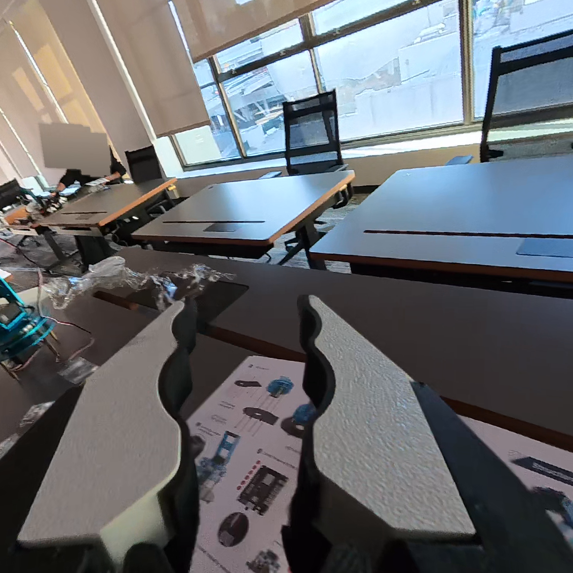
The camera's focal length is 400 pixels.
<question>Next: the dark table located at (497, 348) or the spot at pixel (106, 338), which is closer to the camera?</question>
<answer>The dark table located at (497, 348).</answer>
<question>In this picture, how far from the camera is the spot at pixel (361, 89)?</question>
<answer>Around 366 centimeters.</answer>
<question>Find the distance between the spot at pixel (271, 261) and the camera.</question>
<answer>Around 314 centimeters.</answer>
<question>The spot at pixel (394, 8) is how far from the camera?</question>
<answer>Around 320 centimeters.</answer>
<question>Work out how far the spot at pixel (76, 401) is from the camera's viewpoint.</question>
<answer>Around 8 centimeters.</answer>
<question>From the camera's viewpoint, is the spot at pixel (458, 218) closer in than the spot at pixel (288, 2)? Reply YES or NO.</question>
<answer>YES.</answer>
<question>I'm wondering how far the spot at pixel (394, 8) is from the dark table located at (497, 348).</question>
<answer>Around 349 centimeters.</answer>
